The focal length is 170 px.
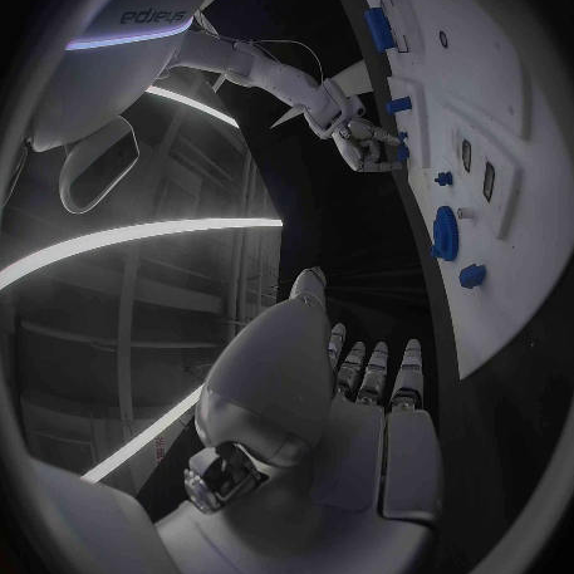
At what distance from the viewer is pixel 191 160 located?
2.161 m

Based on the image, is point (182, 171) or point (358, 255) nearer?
point (358, 255)

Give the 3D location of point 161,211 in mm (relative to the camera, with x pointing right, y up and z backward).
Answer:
(-1627, 774, -1814)

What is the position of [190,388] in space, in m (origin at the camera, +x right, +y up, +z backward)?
(-1.452, -1.209, -2.182)

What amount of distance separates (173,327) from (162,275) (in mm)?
583

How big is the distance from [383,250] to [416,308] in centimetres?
40.7

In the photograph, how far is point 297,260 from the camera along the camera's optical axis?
4.808ft

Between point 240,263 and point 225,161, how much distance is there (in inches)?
62.51

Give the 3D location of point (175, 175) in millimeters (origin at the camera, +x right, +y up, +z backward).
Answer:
(-1589, 1257, -1955)

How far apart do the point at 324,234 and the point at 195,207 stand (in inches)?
75.03

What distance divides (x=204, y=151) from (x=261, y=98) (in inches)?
65.78

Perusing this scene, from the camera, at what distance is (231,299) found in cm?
212.3

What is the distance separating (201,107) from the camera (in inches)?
60.74

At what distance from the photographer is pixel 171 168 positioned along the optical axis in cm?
190.9

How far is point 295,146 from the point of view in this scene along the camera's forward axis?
1.298 metres

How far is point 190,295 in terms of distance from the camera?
191.5cm

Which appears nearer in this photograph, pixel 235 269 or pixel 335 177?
pixel 335 177

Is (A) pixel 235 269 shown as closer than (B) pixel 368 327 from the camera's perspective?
No

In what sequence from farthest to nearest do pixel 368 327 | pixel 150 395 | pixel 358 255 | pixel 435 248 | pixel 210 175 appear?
pixel 210 175, pixel 150 395, pixel 358 255, pixel 368 327, pixel 435 248

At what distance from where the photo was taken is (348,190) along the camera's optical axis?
49.77 inches

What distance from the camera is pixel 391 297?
882 millimetres

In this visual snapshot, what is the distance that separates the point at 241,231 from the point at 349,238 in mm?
1552

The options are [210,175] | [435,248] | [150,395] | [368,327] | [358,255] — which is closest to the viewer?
[435,248]
